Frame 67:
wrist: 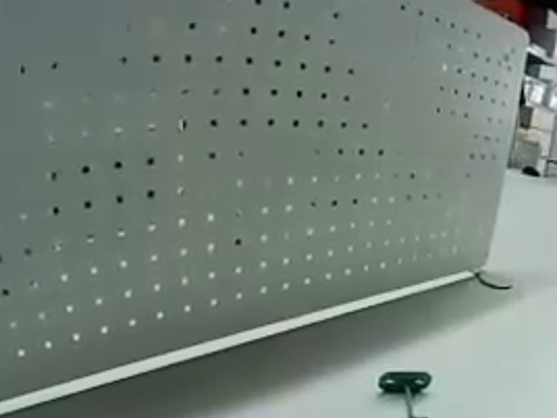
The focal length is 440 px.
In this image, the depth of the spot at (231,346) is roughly four hundred seven millimetres.
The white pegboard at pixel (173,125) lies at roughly three hundred thirty-six millimetres from the camera.
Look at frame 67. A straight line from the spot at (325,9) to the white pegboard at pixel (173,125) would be one hundred sixty-five millimetres long.
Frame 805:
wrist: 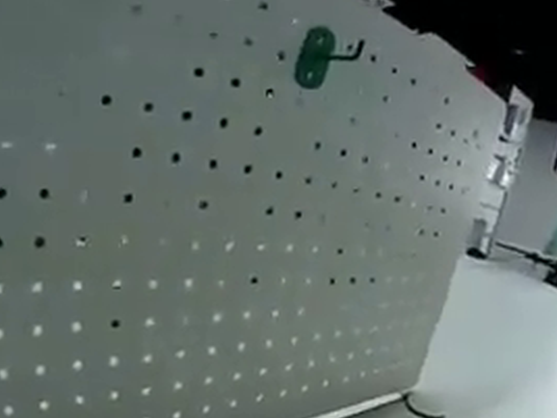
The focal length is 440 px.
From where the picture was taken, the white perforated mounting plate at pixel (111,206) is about two hundred forty-four millimetres away.
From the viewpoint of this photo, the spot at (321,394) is three hundred ninety millimetres away.
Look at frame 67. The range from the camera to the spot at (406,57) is four hundred twenty-six millimetres.
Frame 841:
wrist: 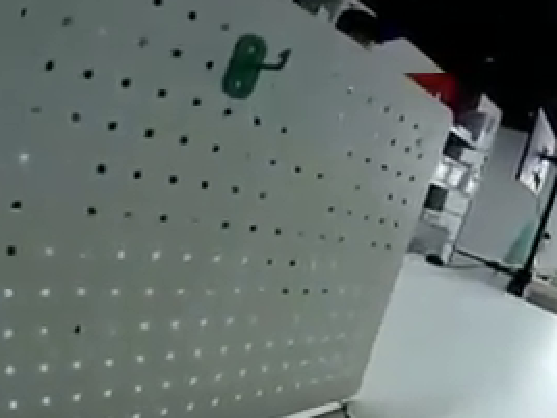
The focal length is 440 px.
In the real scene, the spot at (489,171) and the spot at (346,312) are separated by five thousand three hundred twelve millimetres, point to point.
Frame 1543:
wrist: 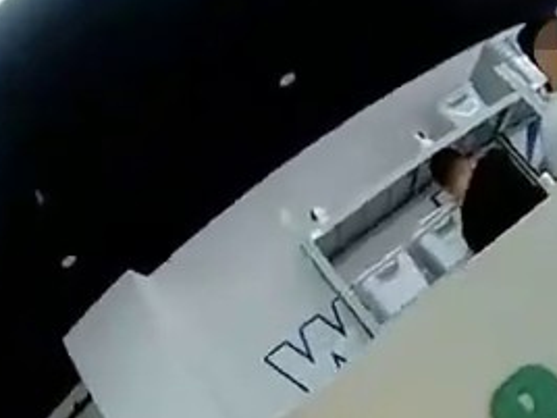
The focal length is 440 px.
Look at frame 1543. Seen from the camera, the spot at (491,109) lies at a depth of two thousand two hundred seventy-four millimetres.
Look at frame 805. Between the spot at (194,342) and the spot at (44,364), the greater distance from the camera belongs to the spot at (194,342).
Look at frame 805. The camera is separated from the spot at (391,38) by three hundred twenty-six millimetres.
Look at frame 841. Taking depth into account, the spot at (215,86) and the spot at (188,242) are one hundred seven millimetres apart.
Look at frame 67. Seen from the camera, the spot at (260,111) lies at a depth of three hundred sixty-nine millimetres.
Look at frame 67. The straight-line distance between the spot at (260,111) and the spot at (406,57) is one hundred sixty-nine millimetres.
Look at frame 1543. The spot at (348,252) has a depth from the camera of two thousand six hundred seventy-three millimetres.
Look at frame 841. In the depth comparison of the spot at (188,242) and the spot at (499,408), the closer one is the spot at (188,242).
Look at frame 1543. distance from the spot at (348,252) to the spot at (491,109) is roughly one thousand two hundred twenty-one millimetres
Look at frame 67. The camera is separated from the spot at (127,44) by three hundred millimetres.
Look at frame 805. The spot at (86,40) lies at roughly two hundred eleven millimetres from the camera.
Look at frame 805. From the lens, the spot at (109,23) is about two hundred fifteen millimetres away.
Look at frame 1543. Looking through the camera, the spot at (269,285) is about two thousand seven hundred eighty-four millimetres away.
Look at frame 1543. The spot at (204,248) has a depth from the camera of two thousand nine hundred seventy-one millimetres.
